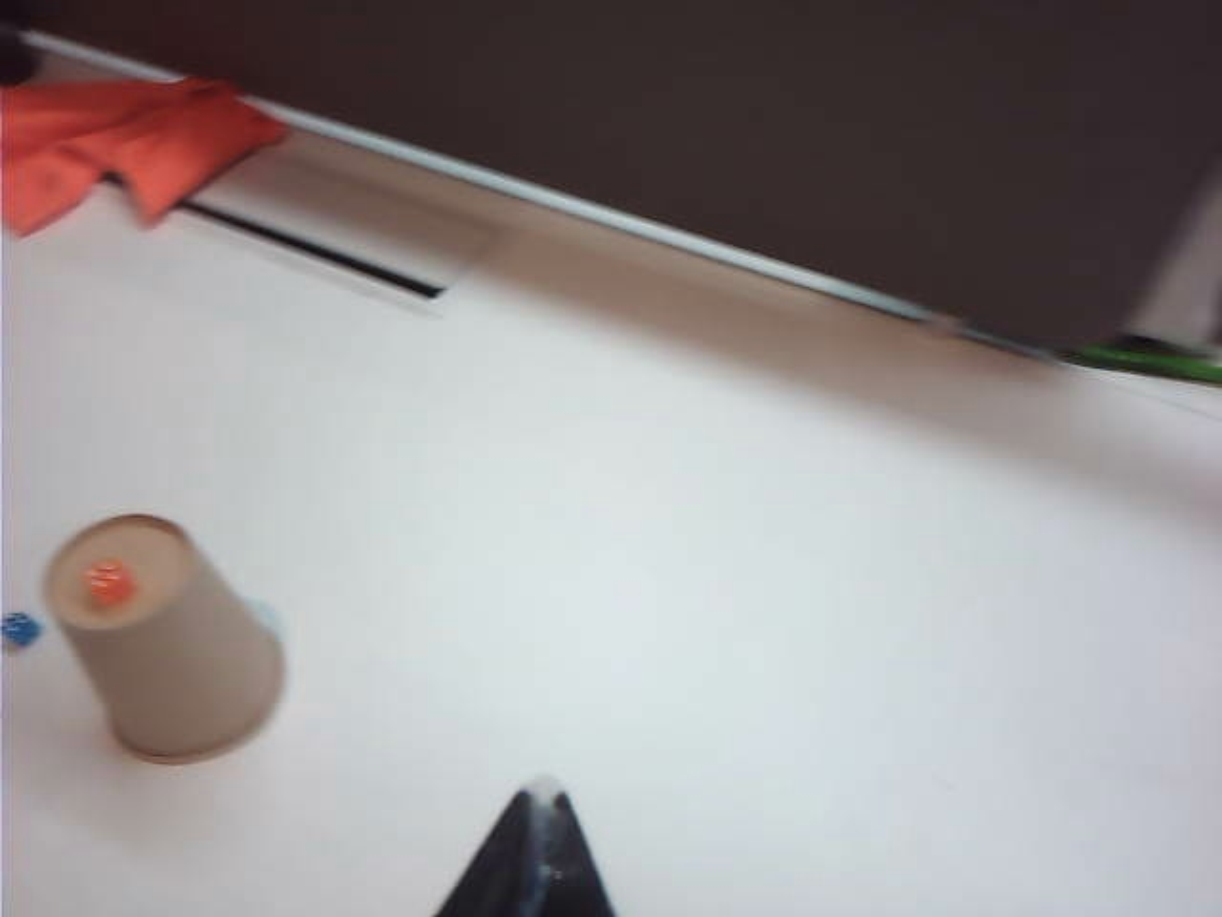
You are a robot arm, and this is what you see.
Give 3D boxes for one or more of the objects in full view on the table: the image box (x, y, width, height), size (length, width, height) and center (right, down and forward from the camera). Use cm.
brown paper cup: [46, 516, 238, 246], [6.3, 6.0, 9.0], [-18.0, 7.7, 36.5] cm

